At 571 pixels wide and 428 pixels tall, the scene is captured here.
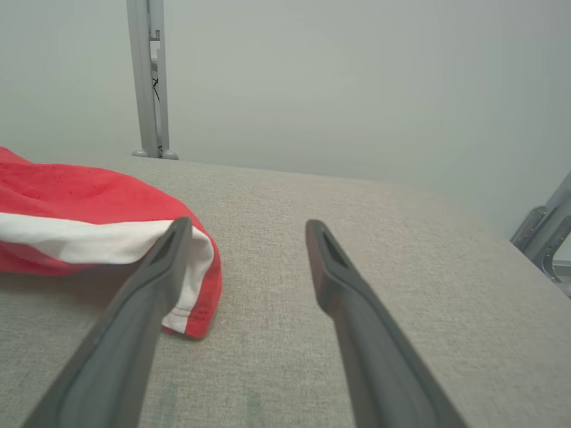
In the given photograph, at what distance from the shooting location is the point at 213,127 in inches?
25.85

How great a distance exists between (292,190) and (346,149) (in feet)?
1.237

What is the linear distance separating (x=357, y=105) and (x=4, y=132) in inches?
32.50

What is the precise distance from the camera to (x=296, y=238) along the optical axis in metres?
0.284

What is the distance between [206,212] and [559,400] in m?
0.309

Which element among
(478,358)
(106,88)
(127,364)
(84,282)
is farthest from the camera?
(106,88)

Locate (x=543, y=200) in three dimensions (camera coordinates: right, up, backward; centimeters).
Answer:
(66.0, 3.5, -79.4)

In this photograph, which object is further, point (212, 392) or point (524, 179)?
point (524, 179)

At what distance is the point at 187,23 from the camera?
544mm

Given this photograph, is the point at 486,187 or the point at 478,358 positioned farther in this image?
the point at 486,187

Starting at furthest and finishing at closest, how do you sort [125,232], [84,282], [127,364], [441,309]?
[441,309], [84,282], [125,232], [127,364]

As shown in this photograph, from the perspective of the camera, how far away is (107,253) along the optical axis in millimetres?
132

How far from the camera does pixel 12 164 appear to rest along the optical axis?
0.184m

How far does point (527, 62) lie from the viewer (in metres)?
0.616

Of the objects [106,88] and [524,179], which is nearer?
[106,88]

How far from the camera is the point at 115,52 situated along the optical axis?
54.7 cm

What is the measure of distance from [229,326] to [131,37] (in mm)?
610

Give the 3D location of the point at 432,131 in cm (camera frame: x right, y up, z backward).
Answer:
(32.9, 18.8, -68.7)

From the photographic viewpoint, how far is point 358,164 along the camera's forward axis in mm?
724

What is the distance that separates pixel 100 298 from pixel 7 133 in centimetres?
72.3

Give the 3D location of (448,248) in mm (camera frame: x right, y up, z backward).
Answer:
(170, -36, -323)

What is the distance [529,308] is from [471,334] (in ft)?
0.276

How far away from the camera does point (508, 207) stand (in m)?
0.795
